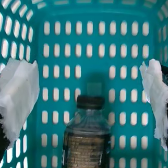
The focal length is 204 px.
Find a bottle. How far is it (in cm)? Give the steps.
Position in the image: (86, 154)
Edge pixels: (63, 144), (109, 147)
Size in the image = sqrt((109 - 63)^2 + (147 - 144)^2) = 46 px
Actual size ≈ 6.2 cm
Distance = focal length * actual size / size in the image = 204 * 6.2 / 46 = 27.5 cm
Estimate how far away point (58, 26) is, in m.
0.337
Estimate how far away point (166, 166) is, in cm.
27.9
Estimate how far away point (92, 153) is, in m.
0.259
